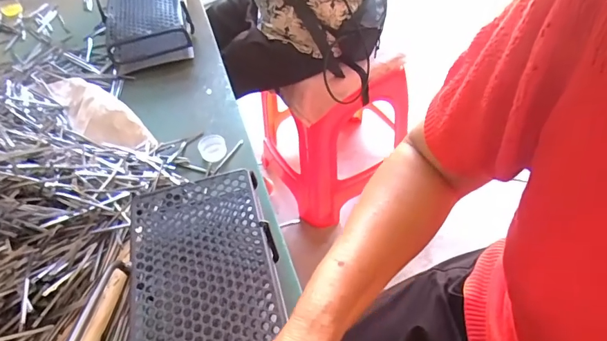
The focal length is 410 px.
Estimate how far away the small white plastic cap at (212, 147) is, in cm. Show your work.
Opposite edges: (197, 148), (227, 148)
Real size ≈ 4.5 cm
Size in the image = 227 − 197 = 30 px
Distance = focal length × real size ÷ size in the image = 410 × 4.5 ÷ 30 = 61.5 cm
